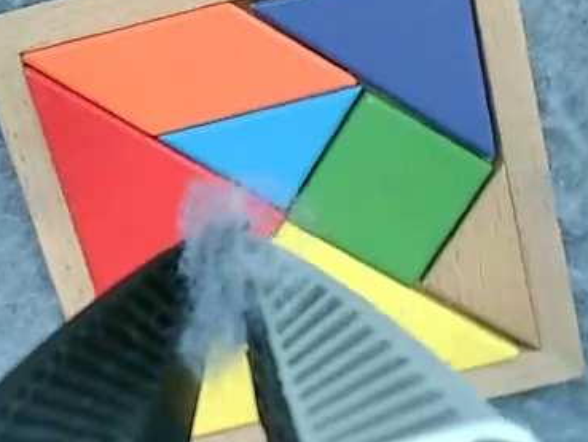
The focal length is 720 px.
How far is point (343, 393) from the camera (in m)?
0.091
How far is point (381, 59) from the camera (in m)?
0.160
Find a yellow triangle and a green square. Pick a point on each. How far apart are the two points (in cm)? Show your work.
Yellow triangle: at (466, 343), depth: about 17.2 cm
Green square: at (391, 187), depth: about 16.5 cm
Offset across the image: about 4.2 cm
Depth offset = 17.2 - 16.5 = 0.7 cm
Straight-line distance = sqrt(offset across the image^2 + depth offset^2) = sqrt(4.2^2 + 0.7^2) = 4.3 cm
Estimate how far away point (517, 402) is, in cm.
18.4
